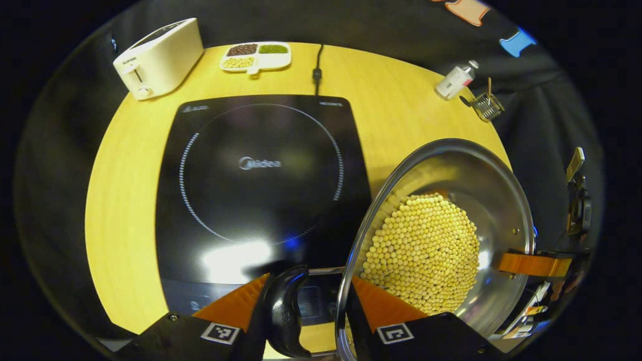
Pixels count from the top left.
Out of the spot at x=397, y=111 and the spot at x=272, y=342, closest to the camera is the spot at x=272, y=342.
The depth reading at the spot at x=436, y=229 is 191 millimeters.
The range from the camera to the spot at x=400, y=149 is 356 millimeters.
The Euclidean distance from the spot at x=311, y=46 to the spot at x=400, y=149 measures 393 millimeters.
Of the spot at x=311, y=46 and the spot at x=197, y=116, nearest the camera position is the spot at x=197, y=116.
